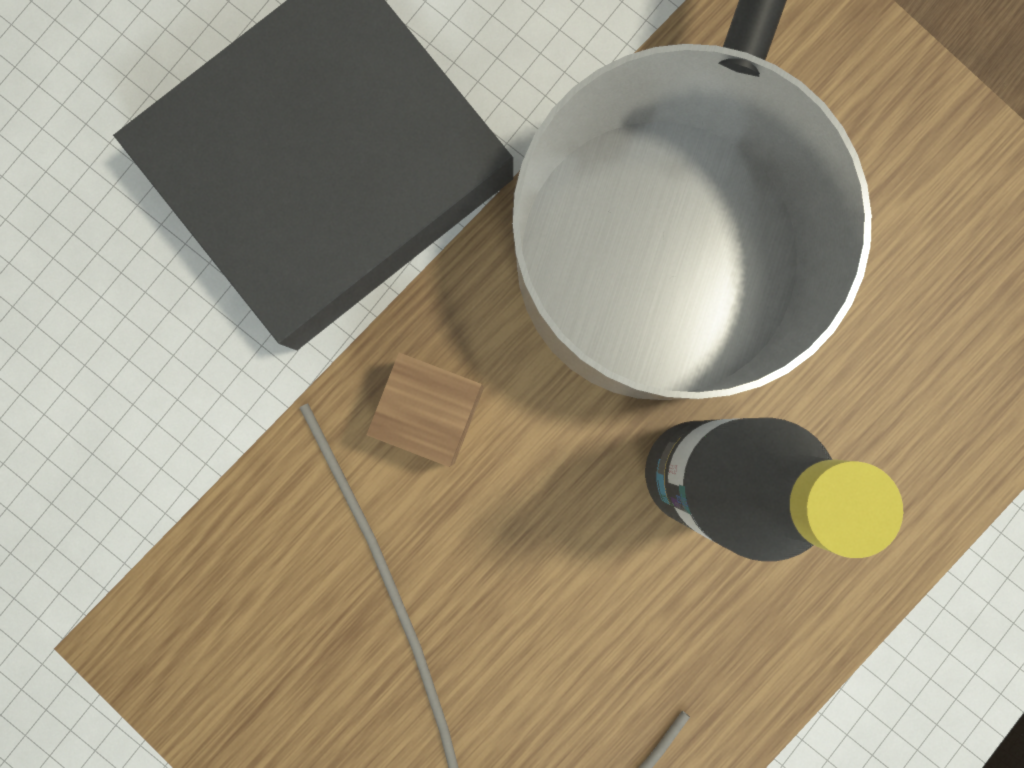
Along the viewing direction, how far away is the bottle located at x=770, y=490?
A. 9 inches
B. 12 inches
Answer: B
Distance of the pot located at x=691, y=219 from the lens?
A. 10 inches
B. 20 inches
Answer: B
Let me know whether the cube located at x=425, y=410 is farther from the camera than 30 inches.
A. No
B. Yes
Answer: A
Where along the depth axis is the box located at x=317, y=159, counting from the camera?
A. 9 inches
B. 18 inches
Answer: B
